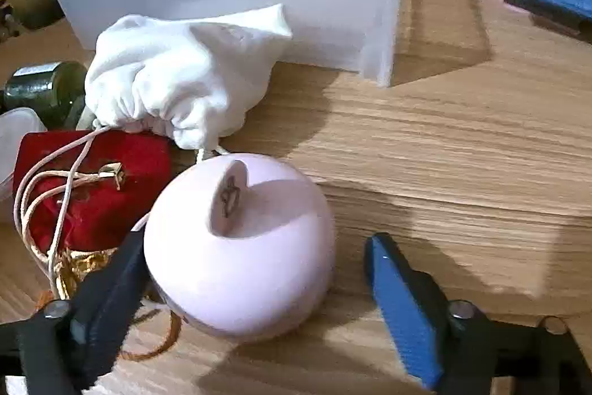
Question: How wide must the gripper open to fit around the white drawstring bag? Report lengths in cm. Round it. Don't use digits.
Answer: Six centimetres.

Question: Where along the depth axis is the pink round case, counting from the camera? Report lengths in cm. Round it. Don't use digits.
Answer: Nine centimetres.

